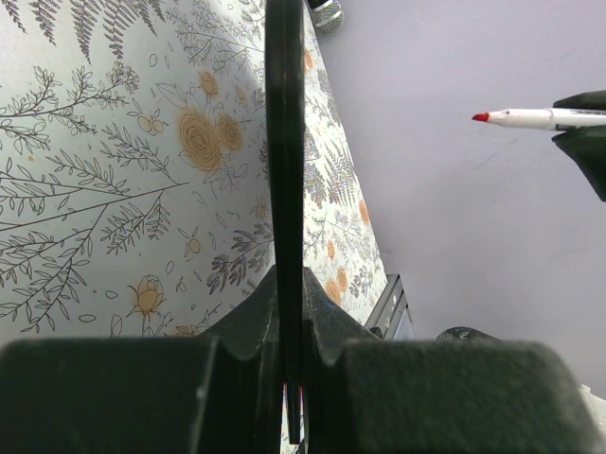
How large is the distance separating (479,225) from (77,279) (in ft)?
1.899

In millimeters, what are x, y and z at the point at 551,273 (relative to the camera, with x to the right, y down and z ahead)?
(393, 67, 564)

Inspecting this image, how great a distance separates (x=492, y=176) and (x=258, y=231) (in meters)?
0.435

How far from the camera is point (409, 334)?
0.648 metres

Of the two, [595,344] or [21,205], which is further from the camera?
[595,344]

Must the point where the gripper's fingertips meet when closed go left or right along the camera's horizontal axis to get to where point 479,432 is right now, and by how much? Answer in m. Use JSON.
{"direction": "right", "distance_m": 0.016}

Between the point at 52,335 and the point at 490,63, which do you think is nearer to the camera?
the point at 52,335

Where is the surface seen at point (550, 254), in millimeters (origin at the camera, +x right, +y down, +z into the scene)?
(387, 37, 557)

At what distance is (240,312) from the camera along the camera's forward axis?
96 mm

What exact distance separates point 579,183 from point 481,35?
0.256 meters

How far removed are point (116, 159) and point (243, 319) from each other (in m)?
0.140

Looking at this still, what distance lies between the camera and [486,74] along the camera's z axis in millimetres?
541

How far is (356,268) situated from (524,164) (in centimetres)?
30.3

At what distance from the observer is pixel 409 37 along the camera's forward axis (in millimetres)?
571

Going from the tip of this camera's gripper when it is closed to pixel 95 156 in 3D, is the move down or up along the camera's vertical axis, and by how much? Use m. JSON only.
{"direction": "up", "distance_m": 0.054}

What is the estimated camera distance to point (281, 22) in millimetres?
55

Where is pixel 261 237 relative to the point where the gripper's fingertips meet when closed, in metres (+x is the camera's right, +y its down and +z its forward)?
(-0.026, -0.012, 0.148)

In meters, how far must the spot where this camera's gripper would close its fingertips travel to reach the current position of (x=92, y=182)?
0.107

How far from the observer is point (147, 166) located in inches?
8.19

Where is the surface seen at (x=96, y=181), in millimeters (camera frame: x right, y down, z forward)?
(-96, -24, 177)

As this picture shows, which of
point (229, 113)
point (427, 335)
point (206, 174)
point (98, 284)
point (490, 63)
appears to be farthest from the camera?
point (427, 335)

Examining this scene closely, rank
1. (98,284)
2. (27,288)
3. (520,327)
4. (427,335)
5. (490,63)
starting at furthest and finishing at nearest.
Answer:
(427,335)
(520,327)
(490,63)
(98,284)
(27,288)

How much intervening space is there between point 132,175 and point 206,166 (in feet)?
0.215

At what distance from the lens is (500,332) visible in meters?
0.617

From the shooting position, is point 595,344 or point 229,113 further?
point 595,344

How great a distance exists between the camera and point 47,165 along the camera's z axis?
0.158 metres

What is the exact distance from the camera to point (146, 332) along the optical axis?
0.183m
